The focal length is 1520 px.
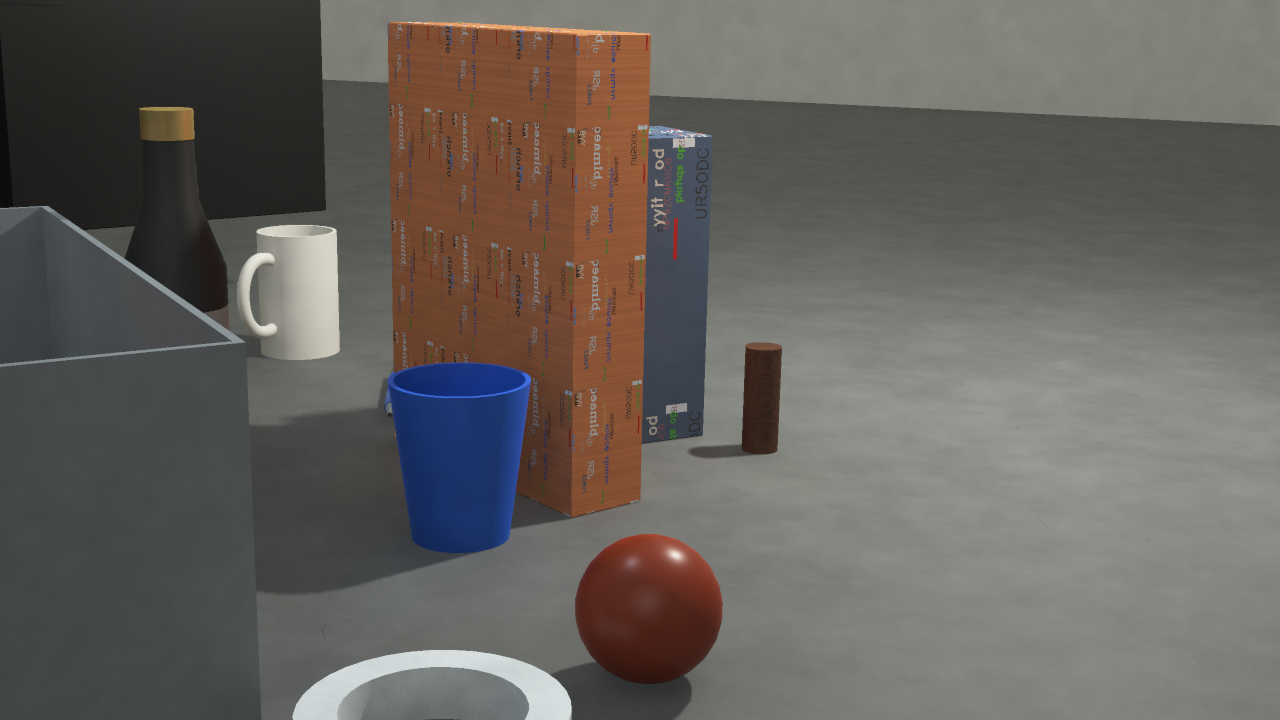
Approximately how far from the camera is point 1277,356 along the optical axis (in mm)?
1348

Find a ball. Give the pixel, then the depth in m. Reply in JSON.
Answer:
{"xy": [648, 608], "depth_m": 0.655}

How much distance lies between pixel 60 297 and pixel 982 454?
60.1cm

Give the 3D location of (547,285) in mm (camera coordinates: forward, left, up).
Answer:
(886, 54, 43)

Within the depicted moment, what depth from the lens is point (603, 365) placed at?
35.10 inches

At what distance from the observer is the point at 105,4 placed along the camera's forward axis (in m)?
1.316

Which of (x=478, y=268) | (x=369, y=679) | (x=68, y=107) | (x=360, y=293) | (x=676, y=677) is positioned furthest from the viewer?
(x=360, y=293)

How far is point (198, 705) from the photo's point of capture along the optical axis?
0.607 m

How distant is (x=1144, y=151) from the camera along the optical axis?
311.5 centimetres

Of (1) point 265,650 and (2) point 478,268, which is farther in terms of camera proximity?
(2) point 478,268

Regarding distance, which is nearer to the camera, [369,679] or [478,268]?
[369,679]

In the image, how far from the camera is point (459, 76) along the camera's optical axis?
0.928 metres

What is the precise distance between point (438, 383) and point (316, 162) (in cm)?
65.7

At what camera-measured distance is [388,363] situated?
1255 millimetres

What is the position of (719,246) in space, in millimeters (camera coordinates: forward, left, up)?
(1858, -97, 138)

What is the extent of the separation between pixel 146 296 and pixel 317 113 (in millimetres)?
792

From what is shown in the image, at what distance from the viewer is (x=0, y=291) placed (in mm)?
910

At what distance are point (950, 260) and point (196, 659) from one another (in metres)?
1.331

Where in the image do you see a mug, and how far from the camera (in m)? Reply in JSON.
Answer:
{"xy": [293, 292], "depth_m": 1.246}
